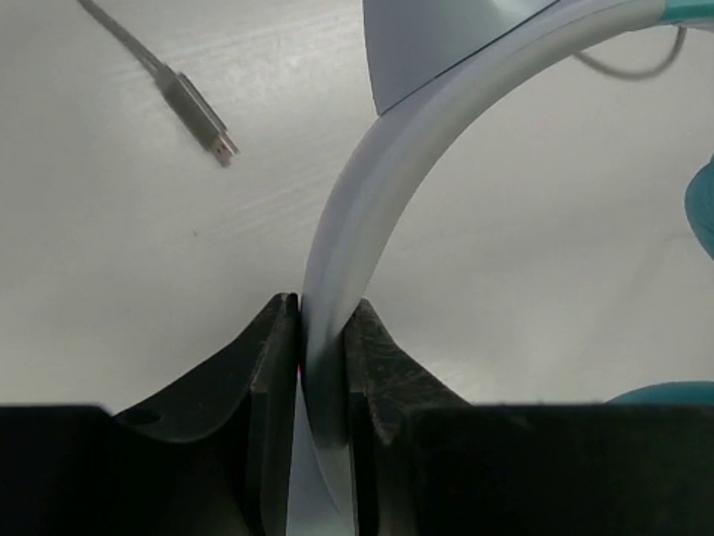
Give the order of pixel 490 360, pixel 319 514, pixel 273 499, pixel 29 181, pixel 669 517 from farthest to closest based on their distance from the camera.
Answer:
pixel 490 360 → pixel 29 181 → pixel 319 514 → pixel 273 499 → pixel 669 517

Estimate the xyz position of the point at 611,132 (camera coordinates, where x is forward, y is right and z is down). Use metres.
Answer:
(0.395, 0.172, -0.092)

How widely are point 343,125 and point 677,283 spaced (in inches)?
10.53

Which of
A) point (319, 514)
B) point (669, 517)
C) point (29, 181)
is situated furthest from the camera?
point (29, 181)

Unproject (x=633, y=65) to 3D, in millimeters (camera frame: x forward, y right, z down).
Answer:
(403, 193, -141)

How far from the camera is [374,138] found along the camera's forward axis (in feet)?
0.395

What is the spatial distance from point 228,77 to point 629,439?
0.982 feet

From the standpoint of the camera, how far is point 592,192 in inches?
15.30

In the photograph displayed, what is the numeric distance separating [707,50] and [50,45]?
44.0 cm

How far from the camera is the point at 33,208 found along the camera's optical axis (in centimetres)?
26.6

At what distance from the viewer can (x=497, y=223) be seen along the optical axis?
362 millimetres

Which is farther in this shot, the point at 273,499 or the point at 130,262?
the point at 130,262

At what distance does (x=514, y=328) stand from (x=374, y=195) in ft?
0.902

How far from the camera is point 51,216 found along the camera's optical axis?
0.269 metres

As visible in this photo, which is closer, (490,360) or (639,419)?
(639,419)

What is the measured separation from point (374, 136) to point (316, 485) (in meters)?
0.079

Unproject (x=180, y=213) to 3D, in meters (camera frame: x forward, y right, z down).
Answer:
(0.291, -0.089, -0.028)

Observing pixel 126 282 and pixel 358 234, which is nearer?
pixel 358 234

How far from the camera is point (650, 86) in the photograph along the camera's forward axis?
0.409 m

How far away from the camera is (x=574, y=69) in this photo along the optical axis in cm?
38.4

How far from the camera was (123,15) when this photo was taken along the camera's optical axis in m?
0.280

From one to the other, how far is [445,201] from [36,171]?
21.7 cm

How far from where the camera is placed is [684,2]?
4.37 inches
